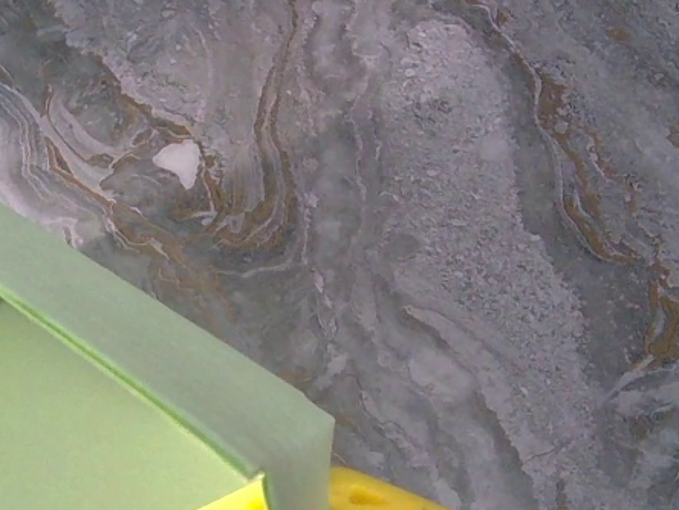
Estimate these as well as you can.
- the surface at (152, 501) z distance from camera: 0.209 m
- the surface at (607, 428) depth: 0.214 m
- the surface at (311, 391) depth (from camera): 0.219 m
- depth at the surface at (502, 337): 0.223 m
